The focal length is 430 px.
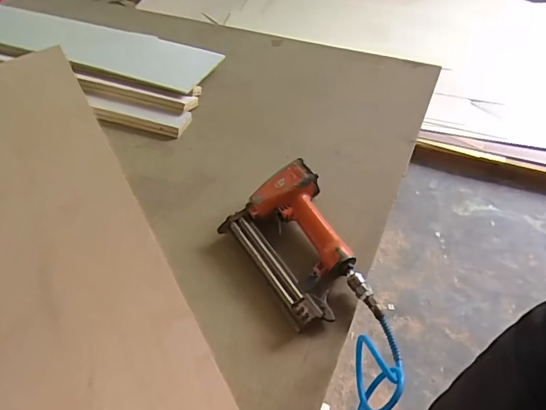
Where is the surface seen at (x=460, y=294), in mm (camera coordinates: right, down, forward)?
(616, 293, 1417)

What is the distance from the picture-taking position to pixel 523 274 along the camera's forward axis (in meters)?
1.41

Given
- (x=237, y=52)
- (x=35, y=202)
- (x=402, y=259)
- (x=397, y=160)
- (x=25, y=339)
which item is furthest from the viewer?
(x=402, y=259)

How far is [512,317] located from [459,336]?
0.16 meters

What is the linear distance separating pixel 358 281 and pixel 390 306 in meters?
0.88

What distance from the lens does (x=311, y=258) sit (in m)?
0.63

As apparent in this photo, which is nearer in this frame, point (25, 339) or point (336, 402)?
point (25, 339)

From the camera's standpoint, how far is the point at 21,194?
54.5cm

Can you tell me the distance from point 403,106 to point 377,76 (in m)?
0.10

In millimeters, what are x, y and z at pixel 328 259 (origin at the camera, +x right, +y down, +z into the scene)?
(80, 78, 619)

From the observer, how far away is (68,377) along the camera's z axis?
0.41m

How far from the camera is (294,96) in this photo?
890 millimetres

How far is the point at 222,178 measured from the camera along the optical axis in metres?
0.77

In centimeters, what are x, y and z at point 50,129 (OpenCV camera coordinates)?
(-33.1, -11.2, 64.0)

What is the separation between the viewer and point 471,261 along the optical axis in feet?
4.92

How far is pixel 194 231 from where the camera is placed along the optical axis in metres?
0.70

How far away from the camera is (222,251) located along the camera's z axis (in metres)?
0.65

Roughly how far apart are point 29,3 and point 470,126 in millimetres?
1615

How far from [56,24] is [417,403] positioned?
4.623 feet

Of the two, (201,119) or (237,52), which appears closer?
(201,119)

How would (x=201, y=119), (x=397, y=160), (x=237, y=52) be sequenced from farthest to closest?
(x=237, y=52), (x=201, y=119), (x=397, y=160)

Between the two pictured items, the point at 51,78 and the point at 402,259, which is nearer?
the point at 51,78

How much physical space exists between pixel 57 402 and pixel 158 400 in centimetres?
9.1
